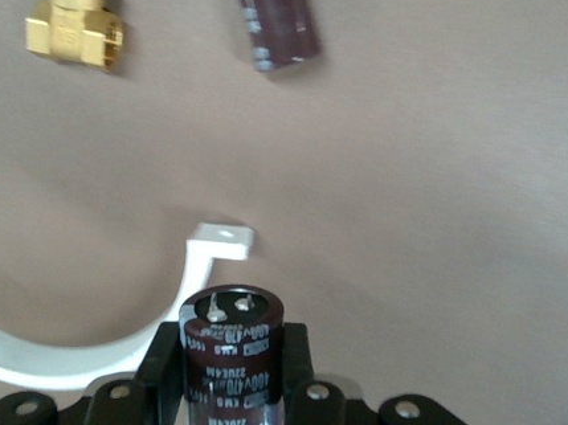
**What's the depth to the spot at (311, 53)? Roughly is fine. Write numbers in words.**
two hundred ten millimetres

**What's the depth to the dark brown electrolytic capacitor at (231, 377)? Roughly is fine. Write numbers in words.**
one hundred forty millimetres

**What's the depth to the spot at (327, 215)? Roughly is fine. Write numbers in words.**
two hundred fifty-five millimetres

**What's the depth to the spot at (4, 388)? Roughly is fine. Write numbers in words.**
two hundred eighty-eight millimetres

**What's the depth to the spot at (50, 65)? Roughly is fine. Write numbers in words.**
two hundred thirty-three millimetres

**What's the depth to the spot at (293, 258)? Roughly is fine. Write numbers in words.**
two hundred sixty-two millimetres

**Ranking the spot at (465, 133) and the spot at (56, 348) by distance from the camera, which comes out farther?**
the spot at (56, 348)

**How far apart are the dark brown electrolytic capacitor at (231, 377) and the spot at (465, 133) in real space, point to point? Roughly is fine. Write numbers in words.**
one hundred sixty-four millimetres

